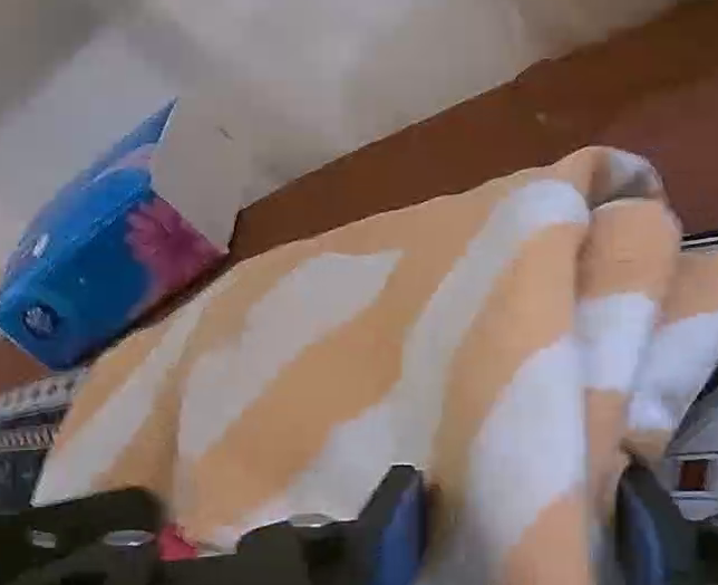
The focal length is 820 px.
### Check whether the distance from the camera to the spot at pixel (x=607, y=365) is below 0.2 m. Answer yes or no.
Yes

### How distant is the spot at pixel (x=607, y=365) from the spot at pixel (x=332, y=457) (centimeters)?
That's roughly 5.4 cm.

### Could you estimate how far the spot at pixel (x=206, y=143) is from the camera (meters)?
Approximately 0.388 m.

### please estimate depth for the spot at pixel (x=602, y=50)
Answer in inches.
11.2 in.

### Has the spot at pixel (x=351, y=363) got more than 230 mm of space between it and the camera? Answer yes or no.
No

